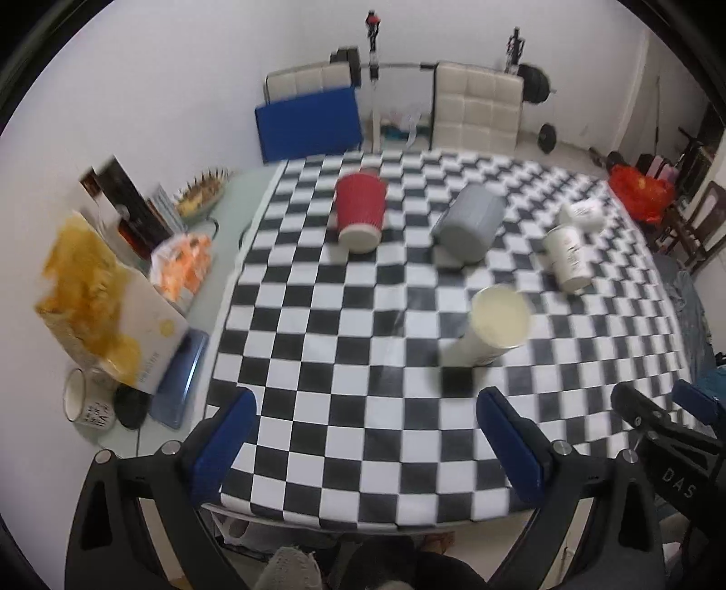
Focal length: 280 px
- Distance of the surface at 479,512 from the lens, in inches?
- Around 9.5 inches
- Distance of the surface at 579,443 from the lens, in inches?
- Around 10.3 inches
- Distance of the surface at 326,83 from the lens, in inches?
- Around 37.5 inches
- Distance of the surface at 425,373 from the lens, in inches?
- Around 13.2 inches
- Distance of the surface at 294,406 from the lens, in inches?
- Around 12.9 inches
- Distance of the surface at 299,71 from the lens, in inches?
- Around 35.5 inches
